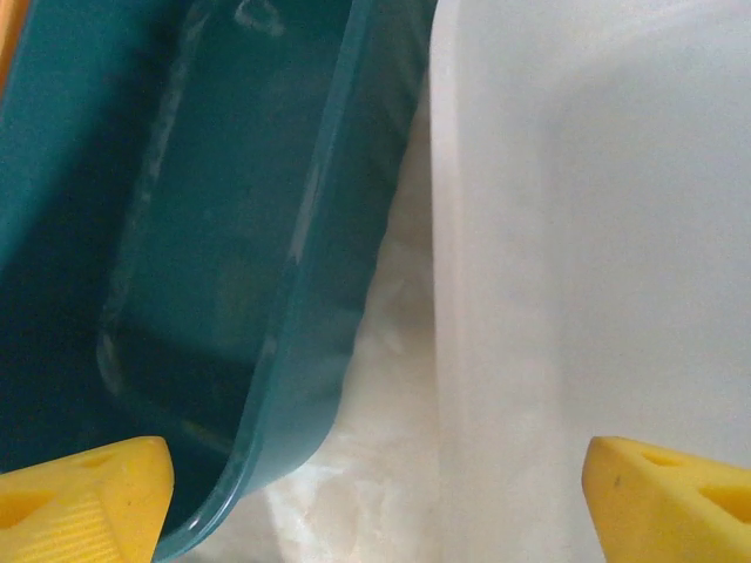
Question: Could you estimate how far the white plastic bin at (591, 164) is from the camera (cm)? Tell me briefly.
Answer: Its depth is about 14.4 cm.

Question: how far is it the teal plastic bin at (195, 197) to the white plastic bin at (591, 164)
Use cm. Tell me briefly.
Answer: My estimate is 17.1 cm.

